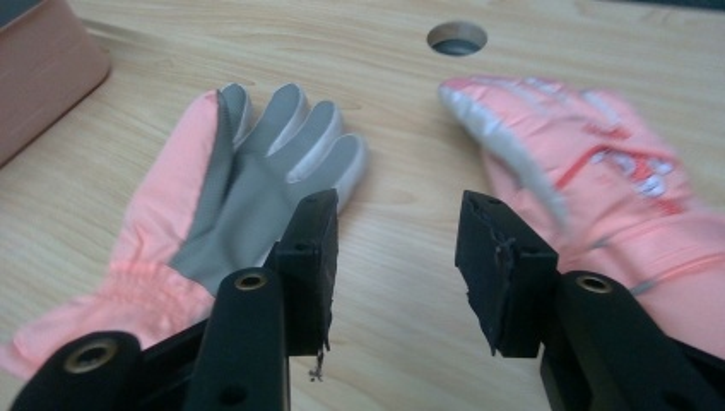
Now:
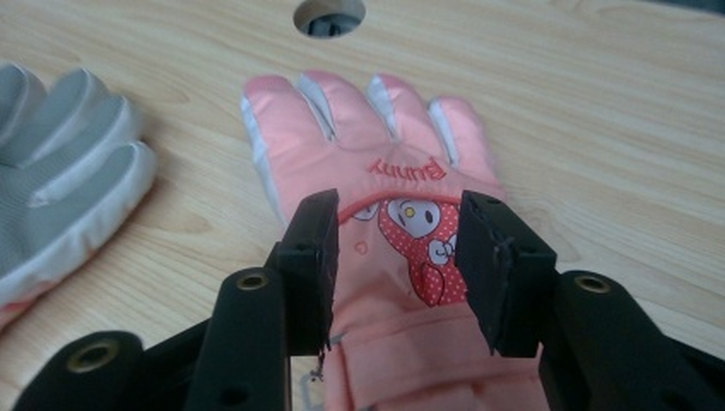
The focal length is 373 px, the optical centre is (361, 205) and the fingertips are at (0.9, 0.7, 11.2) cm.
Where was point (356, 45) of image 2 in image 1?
[489, 59]
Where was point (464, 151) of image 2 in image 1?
[629, 122]
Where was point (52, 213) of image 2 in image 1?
[304, 186]
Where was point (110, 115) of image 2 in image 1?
[328, 114]
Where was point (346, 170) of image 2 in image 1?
[570, 130]
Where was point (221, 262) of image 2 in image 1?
[434, 223]
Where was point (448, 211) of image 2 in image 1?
[640, 161]
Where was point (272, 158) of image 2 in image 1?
[510, 126]
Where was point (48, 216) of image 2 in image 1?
[302, 189]
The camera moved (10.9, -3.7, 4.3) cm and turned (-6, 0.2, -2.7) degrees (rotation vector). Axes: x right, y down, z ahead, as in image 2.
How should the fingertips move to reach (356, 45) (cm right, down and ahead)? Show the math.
In image 1: (489, 59)
Lens distortion: small
Corrected for the turn = (489, 59) rotated by (6, -0.2, 2.7) degrees = (502, 19)
Parallax in x = 502 - 356 = 146 px
Pixels from centre = 502 - 361 = 141 px
Depth = (focal length * move right - pixels from centre * move ahead) / parallax = (373 * 10.9 - 141 * 4.3) / 146 = (4065.7 - 606.3) / 146 = 3459.4 / 146 = 23.7 cm
Right of the camera = (x - centre x) * depth / focal length = (356 - 361) * 23.7 / 373 = -0.3 cm
Down from the camera = (y - centre y) * depth / focal length = (45 - 205) * 23.7 / 373 = -10.2 cm
Offset = (right, down, depth) - fingertips = (-0.3, -10.2, 23.7) - (0.9, 0.7, 11.2) = (-1.2, -10.9, 12.5) cm
Between the fingers? no
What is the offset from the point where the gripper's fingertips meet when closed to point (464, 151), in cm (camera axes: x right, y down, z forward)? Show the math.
In image 1: (629, 122)
Lens distortion: small
Corrected for the turn = (629, 122) rotated by (6, -0.2, 2.7) degrees = (639, 93)
Parallax in x = 639 - 464 = 175 px
Pixels from centre = 639 - 361 = 278 px
Depth = (focal length * move right - pixels from centre * move ahead) / parallax = (373 * 10.9 - 278 * 4.3) / 175 = (4065.7 - 1195.4) / 175 = 2870.3 / 175 = 16.4 cm
Right of the camera = (x - centre x) * depth / focal length = (464 - 361) * 16.4 / 373 = 4.5 cm
Down from the camera = (y - centre y) * depth / focal length = (151 - 205) * 16.4 / 373 = -2.4 cm
Offset = (right, down, depth) - fingertips = (4.5, -2.4, 16.4) - (0.9, 0.7, 11.2) = (3.6, -3.1, 5.2) cm
Between the fingers? no
